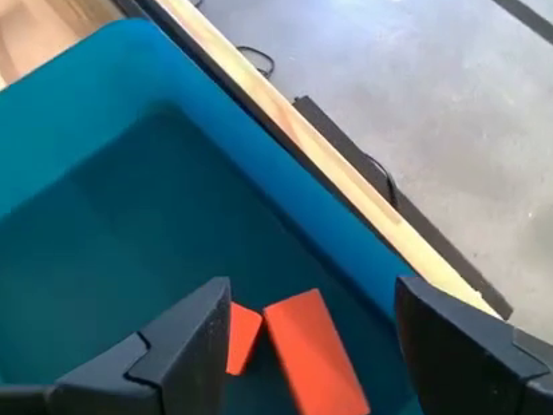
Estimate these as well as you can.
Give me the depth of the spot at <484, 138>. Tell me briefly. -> Seen from the camera, the spot at <484, 138> lies at a depth of 51.0 in.
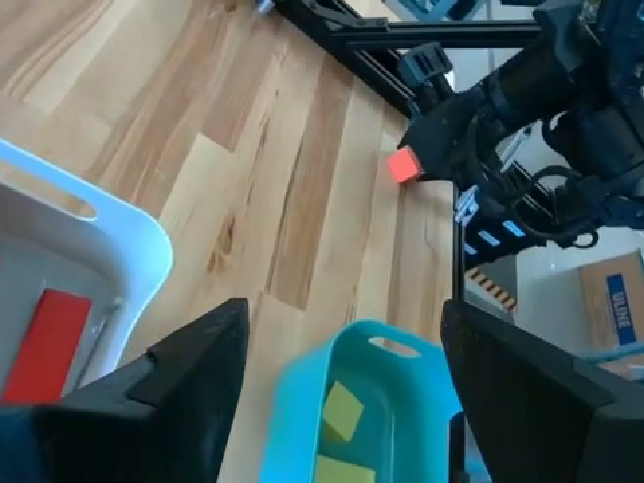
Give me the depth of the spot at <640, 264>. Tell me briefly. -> Seen from the camera, the spot at <640, 264> lies at a depth of 113.2 in.
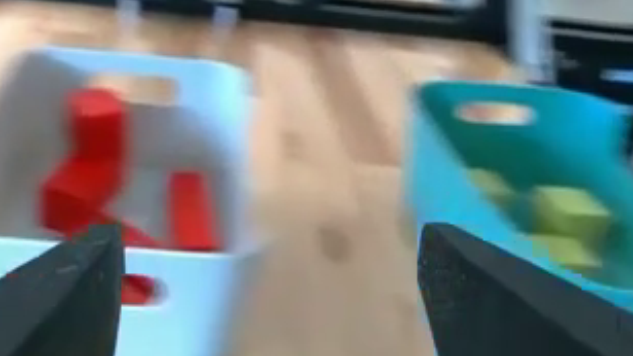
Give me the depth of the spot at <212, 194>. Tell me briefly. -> Seen from the camera, the spot at <212, 194> lies at a depth of 16.1 in.
